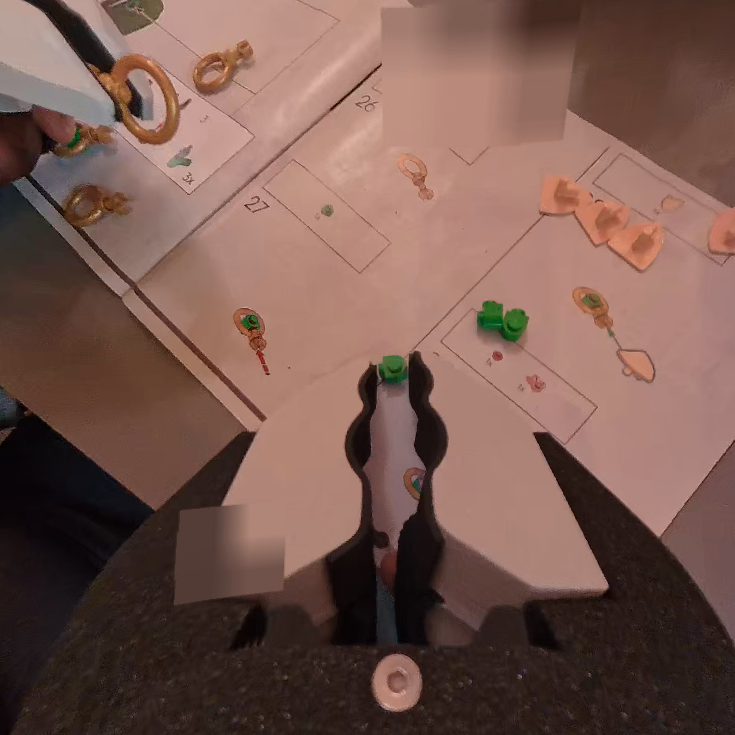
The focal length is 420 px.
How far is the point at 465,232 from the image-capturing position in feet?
0.52

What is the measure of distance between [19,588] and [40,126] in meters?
0.21

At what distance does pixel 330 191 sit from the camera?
173 mm

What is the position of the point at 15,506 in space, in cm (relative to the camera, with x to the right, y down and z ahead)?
(-22.1, 9.0, 28.2)

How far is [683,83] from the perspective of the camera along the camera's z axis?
16.3 centimetres

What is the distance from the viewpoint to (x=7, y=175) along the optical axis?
0.511 feet

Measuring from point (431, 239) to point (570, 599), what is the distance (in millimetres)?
131

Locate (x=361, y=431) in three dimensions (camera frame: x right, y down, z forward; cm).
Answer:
(0.0, 1.6, 9.9)

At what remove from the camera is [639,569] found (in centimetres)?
6.0

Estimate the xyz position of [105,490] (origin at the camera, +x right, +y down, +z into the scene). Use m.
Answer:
(-0.169, 0.082, 0.285)

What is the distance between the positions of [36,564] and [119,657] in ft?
0.77

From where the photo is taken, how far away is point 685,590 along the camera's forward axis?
5.7 cm

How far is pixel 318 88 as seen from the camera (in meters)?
0.19

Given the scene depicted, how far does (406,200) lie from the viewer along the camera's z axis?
0.17 meters

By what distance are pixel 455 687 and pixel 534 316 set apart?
12.3 centimetres

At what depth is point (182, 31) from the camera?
0.22m
